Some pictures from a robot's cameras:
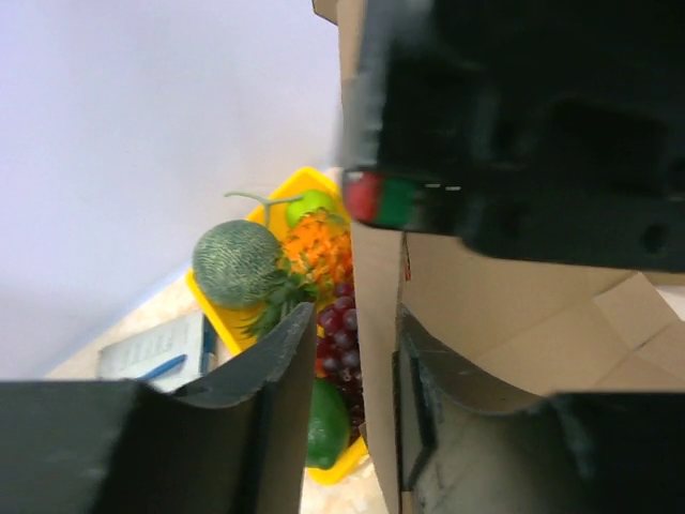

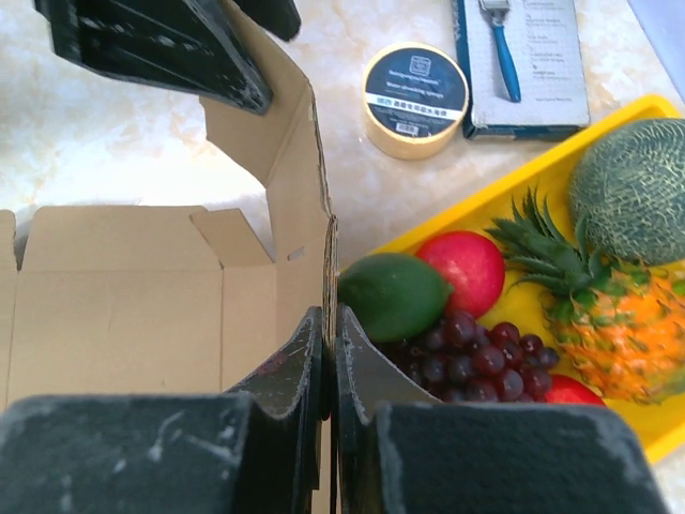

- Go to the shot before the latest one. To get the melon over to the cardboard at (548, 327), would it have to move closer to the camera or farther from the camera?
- closer
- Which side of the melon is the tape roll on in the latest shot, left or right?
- left
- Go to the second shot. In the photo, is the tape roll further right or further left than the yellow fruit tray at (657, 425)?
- left
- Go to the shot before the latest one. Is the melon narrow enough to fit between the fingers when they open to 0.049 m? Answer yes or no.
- no
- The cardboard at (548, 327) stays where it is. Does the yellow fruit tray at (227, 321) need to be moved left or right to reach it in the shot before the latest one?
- right
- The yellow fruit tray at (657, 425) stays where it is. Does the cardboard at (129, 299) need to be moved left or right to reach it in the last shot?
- right
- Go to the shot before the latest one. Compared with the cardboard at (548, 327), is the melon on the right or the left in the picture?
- left
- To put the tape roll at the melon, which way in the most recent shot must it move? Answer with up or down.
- down
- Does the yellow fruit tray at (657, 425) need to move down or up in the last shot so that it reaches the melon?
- up
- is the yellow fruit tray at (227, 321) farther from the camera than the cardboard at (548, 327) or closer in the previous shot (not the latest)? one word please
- farther
